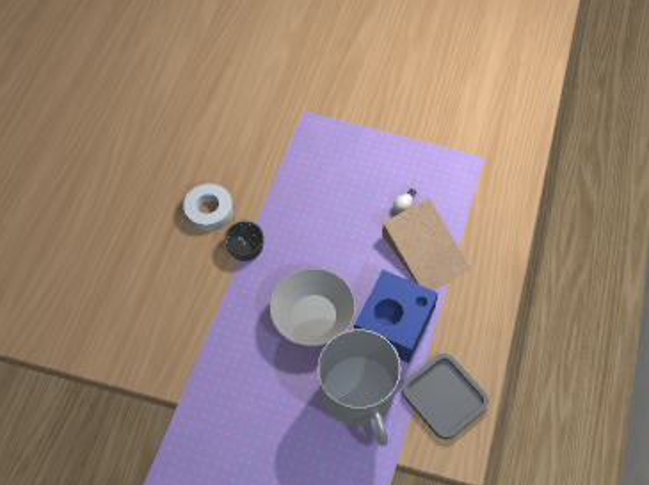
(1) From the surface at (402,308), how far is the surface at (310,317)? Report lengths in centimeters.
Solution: 12.8
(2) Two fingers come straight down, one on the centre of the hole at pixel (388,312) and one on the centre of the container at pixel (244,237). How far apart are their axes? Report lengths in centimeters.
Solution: 22.7
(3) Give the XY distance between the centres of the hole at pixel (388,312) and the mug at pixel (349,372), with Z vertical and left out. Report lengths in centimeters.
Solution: 9.6
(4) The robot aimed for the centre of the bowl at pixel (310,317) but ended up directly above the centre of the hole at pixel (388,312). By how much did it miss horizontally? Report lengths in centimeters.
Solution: 9.8
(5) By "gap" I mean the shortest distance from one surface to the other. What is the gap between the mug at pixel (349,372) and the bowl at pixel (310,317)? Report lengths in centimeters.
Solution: 1.8
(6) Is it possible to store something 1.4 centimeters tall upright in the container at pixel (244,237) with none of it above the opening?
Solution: Yes
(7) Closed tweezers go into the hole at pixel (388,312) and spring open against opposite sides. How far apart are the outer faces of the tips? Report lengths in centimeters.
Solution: 3.7
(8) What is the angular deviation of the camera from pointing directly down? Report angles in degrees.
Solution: 29
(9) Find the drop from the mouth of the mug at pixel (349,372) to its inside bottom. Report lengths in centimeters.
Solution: 8.0
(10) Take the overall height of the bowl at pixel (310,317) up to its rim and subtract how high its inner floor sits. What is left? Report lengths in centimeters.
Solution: 3.0
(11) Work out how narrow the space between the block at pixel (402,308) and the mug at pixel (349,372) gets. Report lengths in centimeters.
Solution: 1.5
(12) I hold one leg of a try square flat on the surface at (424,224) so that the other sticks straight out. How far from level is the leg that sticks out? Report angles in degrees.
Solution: 71
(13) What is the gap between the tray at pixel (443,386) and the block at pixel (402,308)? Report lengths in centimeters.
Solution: 1.6
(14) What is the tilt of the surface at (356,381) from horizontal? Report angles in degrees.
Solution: 0
